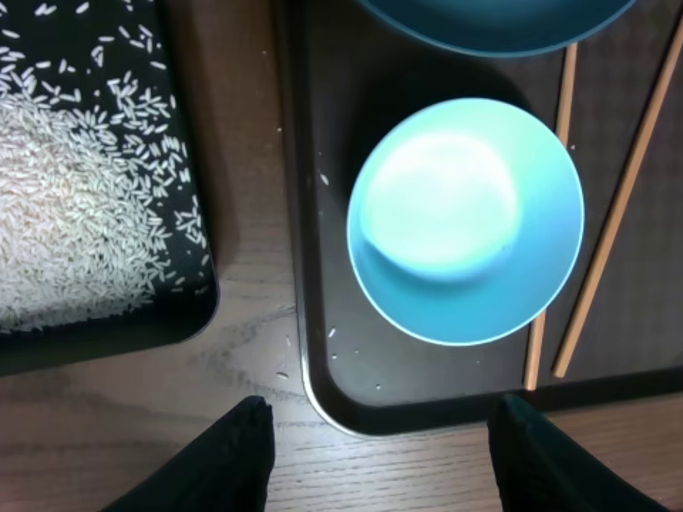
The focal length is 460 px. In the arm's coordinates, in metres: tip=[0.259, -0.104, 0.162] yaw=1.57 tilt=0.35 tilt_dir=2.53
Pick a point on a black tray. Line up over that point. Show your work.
Black tray: at (392, 384)
Spot straight below the gripper: (314, 265)
Offset right in the image ~ 0.046 m
Offset up in the image ~ -0.076 m
Image right, in the arm's axes = (cos(yaw), sin(yaw)) = (cos(1.57), sin(1.57)) = (0.001, 1.000)
Image up, in the arm's axes = (-sin(yaw), cos(yaw)) = (-1.000, 0.001)
Move = offset right * image right + offset up * image up = 0.046 * (0.001, 1.000) + (-0.076) * (-1.000, 0.001) = (0.076, 0.046) m
Target = tip + move = (0.259, -0.104) + (0.076, 0.046) = (0.335, -0.058) m
Length of the move = sqrt(0.076**2 + 0.046**2) = 0.089 m
Lined up before the move (within 0.02 m)? 0.089 >= 0.02, so no
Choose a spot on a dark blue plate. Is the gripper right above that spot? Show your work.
Dark blue plate: at (477, 27)
Spot straight below the gripper: (314, 265)
Offset right in the image ~ 0.082 m
Offset up in the image ~ 0.124 m
Image right, in the arm's axes = (cos(yaw), sin(yaw)) = (cos(1.57), sin(1.57)) = (0.001, 1.000)
Image up, in the arm's axes = (-sin(yaw), cos(yaw)) = (-1.000, 0.001)
Move = offset right * image right + offset up * image up = 0.082 * (0.001, 1.000) + 0.124 * (-1.000, 0.001) = (-0.124, 0.082) m
Target = tip + move = (0.259, -0.104) + (-0.124, 0.082) = (0.135, -0.022) m
Length of the move = sqrt((-0.124)**2 + 0.082**2) = 0.149 m
Lined up (within 0.02 m)? 0.149 >= 0.02, so no
